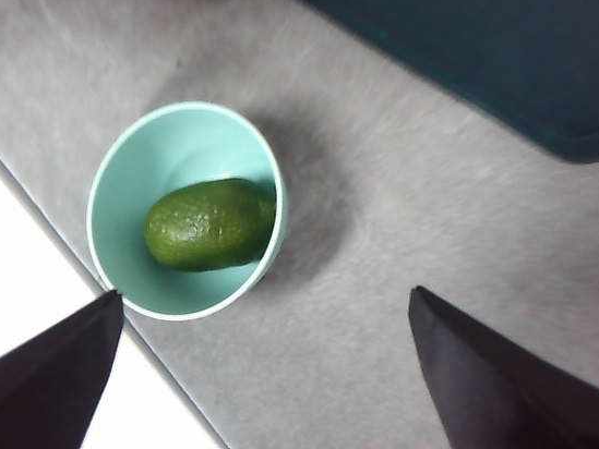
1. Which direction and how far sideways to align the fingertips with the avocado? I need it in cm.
left 3.1 centimetres
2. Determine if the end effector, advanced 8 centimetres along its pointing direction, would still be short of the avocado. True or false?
true
